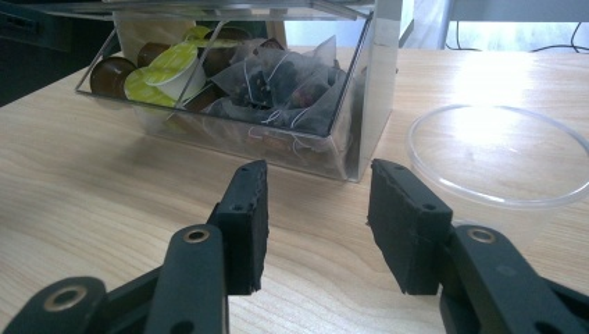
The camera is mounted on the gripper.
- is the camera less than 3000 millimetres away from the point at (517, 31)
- yes
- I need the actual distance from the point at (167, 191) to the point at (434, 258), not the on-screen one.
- 251 millimetres
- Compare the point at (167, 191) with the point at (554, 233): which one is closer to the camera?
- the point at (554, 233)
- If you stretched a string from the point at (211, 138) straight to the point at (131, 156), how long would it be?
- 108 millimetres
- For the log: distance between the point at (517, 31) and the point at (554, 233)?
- 2285 millimetres
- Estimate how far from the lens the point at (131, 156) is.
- 327 millimetres
